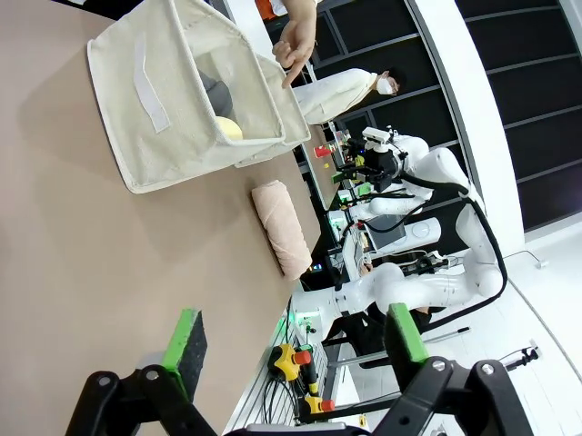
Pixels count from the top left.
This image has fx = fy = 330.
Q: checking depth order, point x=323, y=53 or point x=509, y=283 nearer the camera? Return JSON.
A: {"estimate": "point x=509, y=283"}
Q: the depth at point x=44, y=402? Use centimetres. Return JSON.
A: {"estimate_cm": 17.4}
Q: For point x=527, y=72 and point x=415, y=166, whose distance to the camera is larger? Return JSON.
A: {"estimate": "point x=527, y=72"}
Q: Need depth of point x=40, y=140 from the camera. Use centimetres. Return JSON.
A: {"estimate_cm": 24.3}
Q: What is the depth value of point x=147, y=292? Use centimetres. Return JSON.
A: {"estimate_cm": 33.7}
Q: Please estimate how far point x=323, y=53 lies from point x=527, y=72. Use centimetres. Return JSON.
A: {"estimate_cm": 280.5}
